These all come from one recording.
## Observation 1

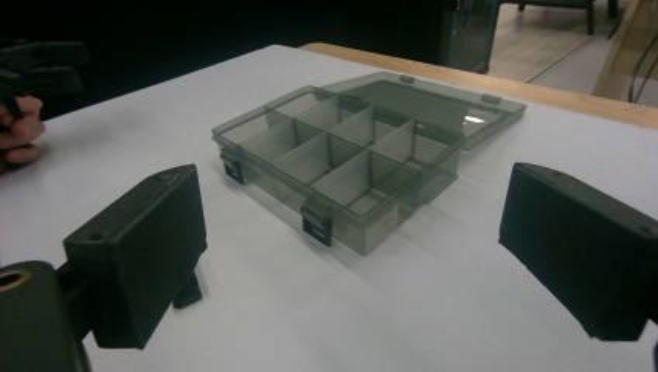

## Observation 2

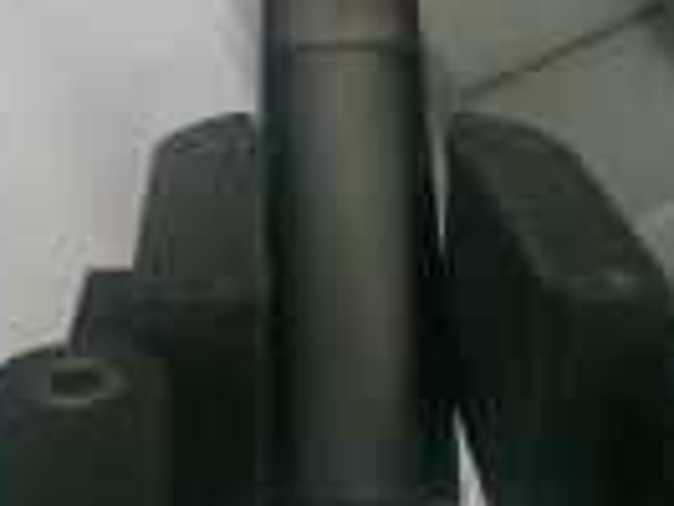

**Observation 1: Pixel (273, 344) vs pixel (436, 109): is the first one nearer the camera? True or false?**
True

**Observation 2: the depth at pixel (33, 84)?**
I'd estimate 205 millimeters.

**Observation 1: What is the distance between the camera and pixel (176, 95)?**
518 millimeters.

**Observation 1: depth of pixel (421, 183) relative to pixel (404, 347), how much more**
Looks like 64 millimeters.

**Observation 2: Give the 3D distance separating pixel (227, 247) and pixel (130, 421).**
About 20 millimeters apart.

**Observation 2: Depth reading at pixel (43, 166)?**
It's roughly 198 millimeters from the lens.

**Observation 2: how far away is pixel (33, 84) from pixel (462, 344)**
132 millimeters or so.

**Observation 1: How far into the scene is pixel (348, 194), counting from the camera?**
273 millimeters from the camera.

